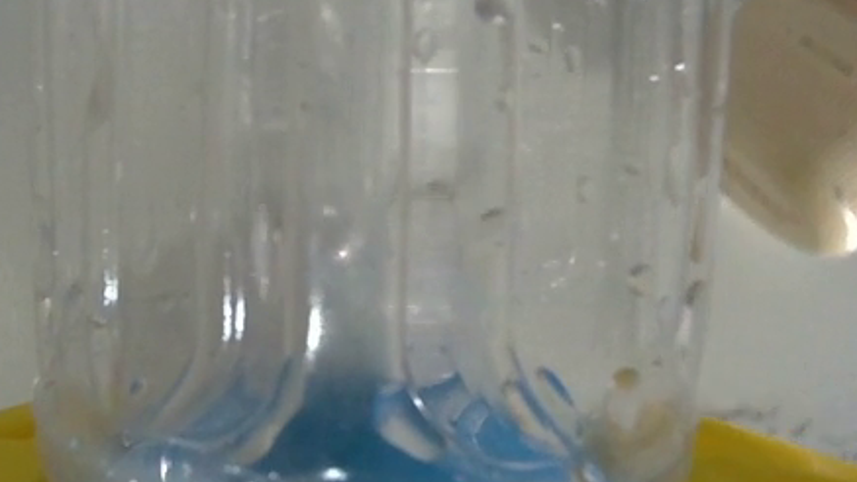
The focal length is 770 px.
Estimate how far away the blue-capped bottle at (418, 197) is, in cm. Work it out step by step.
Real span ≈ 9.9 cm
Edges: (38, 197), (714, 197)
Span in the image = 714 − 38 = 676 px
Distance = focal length × real span / span in the image = 770 × 9.9 / 676 = 11.3 cm
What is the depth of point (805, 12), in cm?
8.5
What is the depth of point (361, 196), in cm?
11.3
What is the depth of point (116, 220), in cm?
11.1
